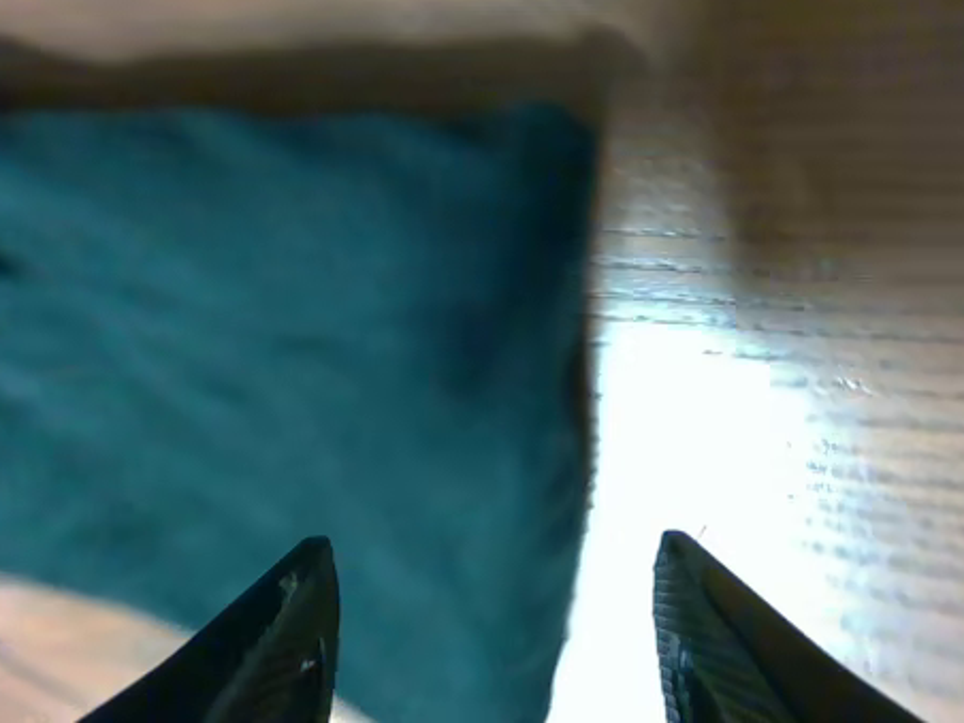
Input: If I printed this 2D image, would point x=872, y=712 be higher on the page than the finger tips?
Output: no
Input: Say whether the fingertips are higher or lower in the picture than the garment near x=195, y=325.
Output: lower
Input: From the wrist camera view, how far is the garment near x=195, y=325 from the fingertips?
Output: 9.9 cm
